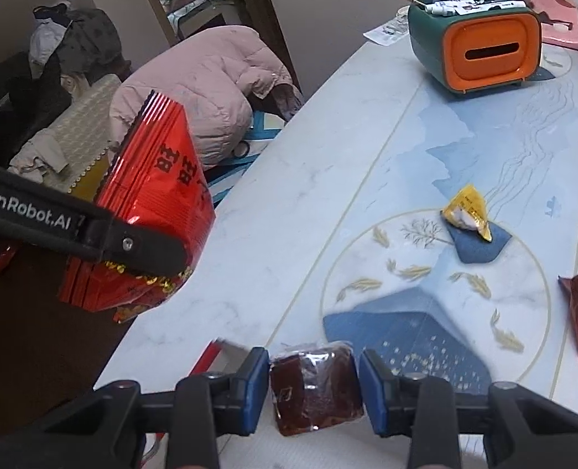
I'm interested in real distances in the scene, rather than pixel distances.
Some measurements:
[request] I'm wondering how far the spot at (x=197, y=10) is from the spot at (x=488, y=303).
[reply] 139.7 inches
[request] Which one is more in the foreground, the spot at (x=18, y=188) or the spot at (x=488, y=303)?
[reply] The spot at (x=18, y=188)
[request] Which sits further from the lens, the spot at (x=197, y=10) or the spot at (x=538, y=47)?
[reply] The spot at (x=197, y=10)
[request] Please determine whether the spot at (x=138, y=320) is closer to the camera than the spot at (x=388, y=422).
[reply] No
